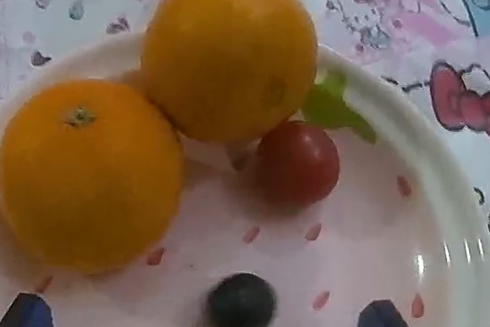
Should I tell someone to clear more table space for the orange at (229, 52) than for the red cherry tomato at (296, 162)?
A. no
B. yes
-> B
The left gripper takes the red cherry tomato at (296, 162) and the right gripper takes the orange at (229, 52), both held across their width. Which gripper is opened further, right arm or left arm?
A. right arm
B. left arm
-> A
